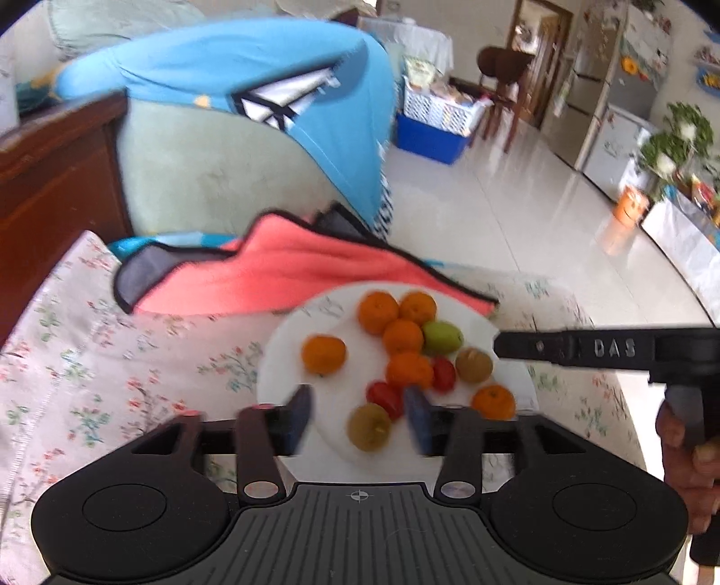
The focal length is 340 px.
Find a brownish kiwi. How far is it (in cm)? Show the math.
Location: (370, 426)
Edges: (358, 449), (380, 406)
Span in the image = sqrt((380 - 358)^2 + (449 - 406)^2) = 48 px
Actual span: about 2.9 cm
Distance = focal length * actual span / span in the image = 340 * 2.9 / 48 = 20.5 cm
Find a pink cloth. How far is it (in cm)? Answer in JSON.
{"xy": [288, 275], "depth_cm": 28.0}
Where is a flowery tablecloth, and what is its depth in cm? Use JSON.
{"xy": [90, 342], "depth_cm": 22.4}
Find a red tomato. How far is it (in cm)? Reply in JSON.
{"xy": [385, 398], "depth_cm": 21.0}
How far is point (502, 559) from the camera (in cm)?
4.1
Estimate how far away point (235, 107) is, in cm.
26.3
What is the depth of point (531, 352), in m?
0.18
